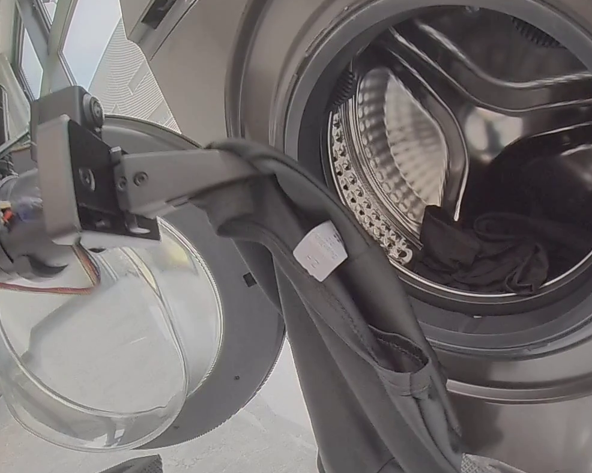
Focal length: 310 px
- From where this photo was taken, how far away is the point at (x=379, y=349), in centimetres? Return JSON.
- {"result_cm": 14.7}
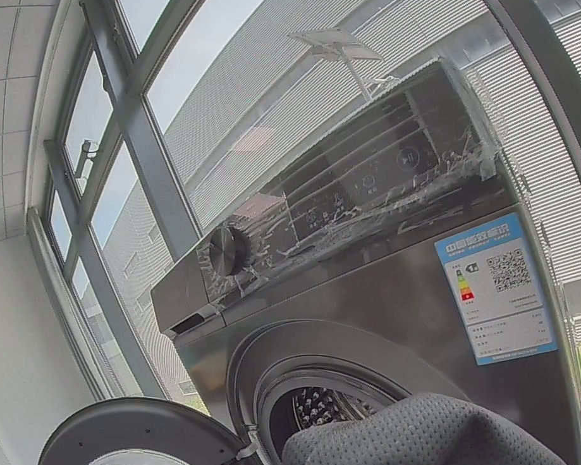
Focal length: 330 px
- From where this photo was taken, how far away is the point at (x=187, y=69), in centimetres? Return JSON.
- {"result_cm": 148.2}
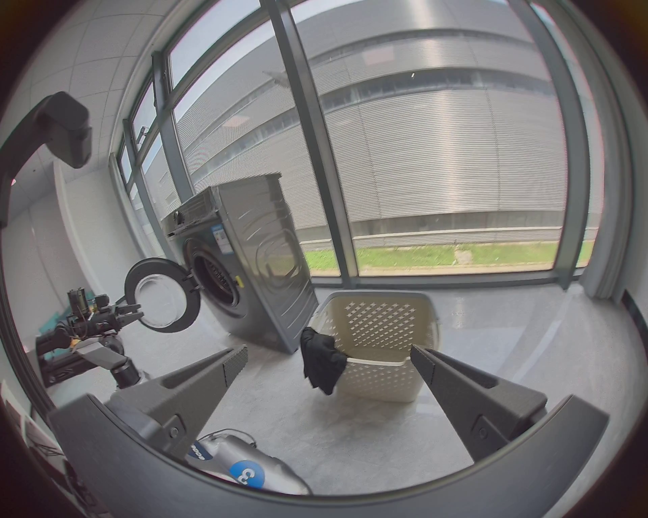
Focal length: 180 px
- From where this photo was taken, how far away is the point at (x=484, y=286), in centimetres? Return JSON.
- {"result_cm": 82.5}
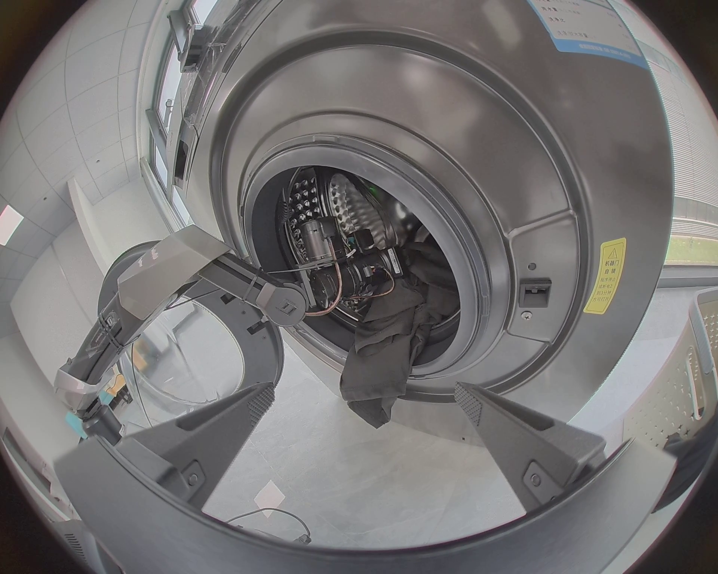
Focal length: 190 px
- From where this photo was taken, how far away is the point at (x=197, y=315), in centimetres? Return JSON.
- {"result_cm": 28.0}
